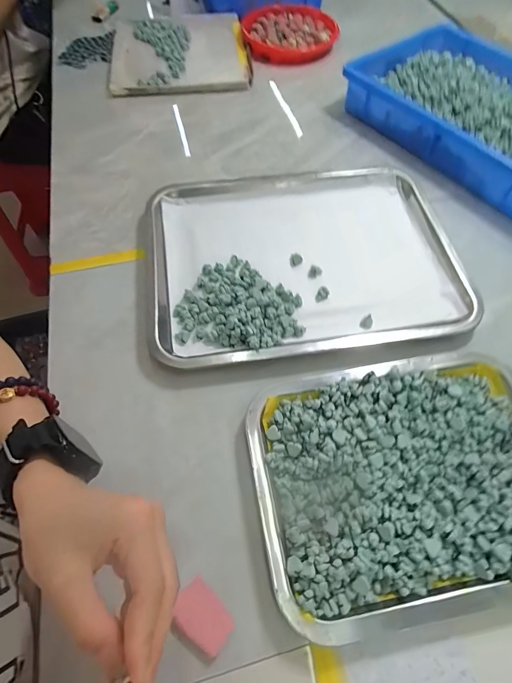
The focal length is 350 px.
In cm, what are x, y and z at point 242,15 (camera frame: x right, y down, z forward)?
(-2.9, -67.7, 73.3)

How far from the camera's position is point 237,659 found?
0.817ft

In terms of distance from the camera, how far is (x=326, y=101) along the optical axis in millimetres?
600

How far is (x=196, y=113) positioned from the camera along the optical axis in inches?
22.78

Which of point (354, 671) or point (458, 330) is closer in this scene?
point (354, 671)

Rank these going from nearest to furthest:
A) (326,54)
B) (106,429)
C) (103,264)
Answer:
(106,429)
(103,264)
(326,54)

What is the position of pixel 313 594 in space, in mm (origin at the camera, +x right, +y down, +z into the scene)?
(40, 178, 249)

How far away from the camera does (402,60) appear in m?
0.620

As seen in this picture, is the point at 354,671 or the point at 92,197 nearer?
the point at 354,671

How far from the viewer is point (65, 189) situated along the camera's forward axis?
0.481m

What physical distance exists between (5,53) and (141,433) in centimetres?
102.5

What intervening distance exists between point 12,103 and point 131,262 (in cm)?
79.7

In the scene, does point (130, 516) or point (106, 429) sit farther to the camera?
point (106, 429)

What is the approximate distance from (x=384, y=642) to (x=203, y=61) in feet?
3.032

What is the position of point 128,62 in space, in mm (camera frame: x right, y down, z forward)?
(-258, -562, 711)

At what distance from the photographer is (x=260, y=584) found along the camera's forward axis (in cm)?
27.6

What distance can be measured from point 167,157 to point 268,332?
337 mm

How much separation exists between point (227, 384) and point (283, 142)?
403 mm

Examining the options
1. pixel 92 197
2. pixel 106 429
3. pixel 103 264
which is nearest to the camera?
pixel 106 429

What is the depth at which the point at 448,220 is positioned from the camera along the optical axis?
18.29 inches

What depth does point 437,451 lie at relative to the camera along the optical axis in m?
0.307

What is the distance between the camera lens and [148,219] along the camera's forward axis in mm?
445

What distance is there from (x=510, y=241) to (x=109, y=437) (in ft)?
1.725
